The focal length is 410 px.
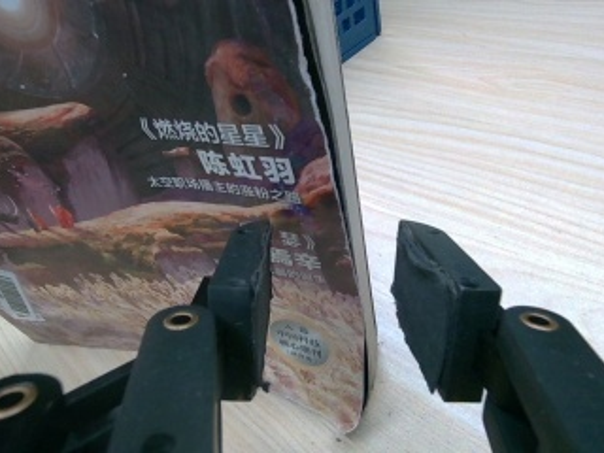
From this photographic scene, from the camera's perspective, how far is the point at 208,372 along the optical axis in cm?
5.6

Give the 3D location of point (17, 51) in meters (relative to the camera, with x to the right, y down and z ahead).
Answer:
(-0.061, -0.038, 0.087)

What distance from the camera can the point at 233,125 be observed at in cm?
8.4

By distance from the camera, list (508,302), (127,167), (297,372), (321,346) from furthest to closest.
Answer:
(508,302) → (297,372) → (321,346) → (127,167)

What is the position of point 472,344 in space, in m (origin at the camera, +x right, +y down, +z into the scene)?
(0.030, 0.021, 0.072)

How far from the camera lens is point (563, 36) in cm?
33.7

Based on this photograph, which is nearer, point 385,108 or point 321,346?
point 321,346

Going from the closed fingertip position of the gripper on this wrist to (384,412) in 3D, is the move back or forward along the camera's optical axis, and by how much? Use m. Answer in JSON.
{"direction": "forward", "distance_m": 0.047}

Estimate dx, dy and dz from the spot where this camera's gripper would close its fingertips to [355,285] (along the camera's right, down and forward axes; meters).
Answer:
(0.005, 0.008, -0.015)

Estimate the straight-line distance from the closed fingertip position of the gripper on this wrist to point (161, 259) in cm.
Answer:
5.9

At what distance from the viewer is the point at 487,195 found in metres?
0.230

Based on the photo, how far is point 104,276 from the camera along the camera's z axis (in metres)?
0.162

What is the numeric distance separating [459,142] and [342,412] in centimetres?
19.0

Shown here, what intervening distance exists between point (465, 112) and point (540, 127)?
0.049m

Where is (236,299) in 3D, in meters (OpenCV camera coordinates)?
(-0.011, 0.012, 0.070)

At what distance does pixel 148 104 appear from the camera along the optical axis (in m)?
0.087

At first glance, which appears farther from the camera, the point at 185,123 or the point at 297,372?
the point at 297,372

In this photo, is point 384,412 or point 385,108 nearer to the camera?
point 384,412

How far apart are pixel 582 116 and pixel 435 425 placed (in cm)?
22.3

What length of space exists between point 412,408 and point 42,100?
0.157 meters

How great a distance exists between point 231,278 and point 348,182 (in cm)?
3.2

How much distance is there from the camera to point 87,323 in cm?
19.3

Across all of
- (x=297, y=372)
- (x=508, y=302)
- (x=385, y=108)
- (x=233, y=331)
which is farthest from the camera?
(x=385, y=108)

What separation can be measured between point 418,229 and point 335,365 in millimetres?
62

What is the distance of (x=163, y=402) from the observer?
5.1 centimetres

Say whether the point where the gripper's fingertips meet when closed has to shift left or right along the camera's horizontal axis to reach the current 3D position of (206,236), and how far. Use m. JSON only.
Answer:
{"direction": "left", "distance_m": 0.034}

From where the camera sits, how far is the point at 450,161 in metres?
0.256
